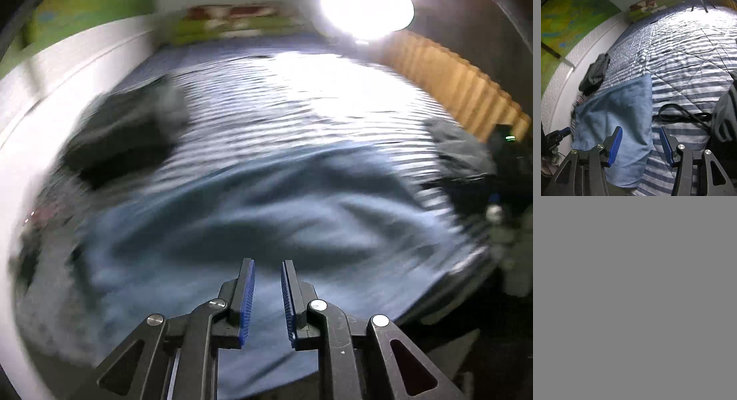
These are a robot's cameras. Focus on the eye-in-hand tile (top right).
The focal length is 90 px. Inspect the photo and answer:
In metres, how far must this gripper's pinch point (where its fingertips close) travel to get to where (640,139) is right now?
0.04

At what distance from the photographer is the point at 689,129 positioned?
12.8 centimetres

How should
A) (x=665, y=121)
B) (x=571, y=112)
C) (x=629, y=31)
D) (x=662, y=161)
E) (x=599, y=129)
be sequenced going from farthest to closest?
(x=629, y=31) → (x=571, y=112) → (x=599, y=129) → (x=665, y=121) → (x=662, y=161)

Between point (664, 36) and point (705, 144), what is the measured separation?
0.39 m

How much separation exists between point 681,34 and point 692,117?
29.7cm

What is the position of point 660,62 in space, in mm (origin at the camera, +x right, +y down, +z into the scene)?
(63, -106, 251)

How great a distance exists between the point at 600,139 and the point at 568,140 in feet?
2.39

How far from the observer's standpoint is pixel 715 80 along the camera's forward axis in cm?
13.0

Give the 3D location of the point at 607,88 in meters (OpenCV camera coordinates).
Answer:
(-0.144, -0.044, 0.404)

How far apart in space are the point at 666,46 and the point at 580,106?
1.562ft

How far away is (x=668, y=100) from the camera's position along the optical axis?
0.18 metres

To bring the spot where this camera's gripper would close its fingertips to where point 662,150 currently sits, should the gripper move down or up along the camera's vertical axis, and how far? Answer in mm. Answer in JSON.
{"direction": "down", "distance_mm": 47}

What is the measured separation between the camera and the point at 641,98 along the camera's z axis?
0.20 m

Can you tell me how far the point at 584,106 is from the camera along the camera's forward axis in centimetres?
37.6

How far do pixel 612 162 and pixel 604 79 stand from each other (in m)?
0.47

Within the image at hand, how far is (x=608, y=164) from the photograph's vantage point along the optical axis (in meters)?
0.06

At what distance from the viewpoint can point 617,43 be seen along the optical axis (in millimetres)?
869

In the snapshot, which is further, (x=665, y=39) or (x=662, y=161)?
(x=665, y=39)

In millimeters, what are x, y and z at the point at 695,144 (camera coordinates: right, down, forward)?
(87, 70, 108)

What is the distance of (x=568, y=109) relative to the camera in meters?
0.66

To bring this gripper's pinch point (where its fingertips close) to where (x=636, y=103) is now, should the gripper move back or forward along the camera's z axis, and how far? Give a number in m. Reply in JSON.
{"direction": "forward", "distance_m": 0.063}

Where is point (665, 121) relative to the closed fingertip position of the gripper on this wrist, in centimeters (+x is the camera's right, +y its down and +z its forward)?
(4.6, 0.1, 3.6)

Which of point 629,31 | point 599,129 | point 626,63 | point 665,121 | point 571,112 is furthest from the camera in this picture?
point 629,31

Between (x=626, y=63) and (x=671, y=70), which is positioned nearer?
(x=671, y=70)

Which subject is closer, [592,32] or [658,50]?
[658,50]

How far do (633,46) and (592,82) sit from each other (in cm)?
29.3

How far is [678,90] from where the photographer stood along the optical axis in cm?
17.7
